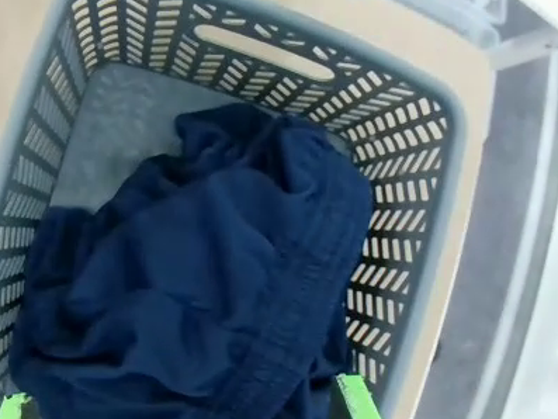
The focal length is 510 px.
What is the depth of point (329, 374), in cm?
25.7
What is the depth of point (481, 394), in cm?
143.4
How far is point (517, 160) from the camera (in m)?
1.41
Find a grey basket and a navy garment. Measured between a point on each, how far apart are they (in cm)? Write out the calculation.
Grey basket: pixel (124, 14), depth ≈ 25.4 cm
Navy garment: pixel (177, 342), depth ≈ 22.5 cm
Difference across the image ≈ 17.4 cm
Depth difference = 25.4 - 22.5 = 2.9 cm
Distance = √(difference across the image² + depth difference²) = √(17.4² + 2.9²) = 17.6 cm
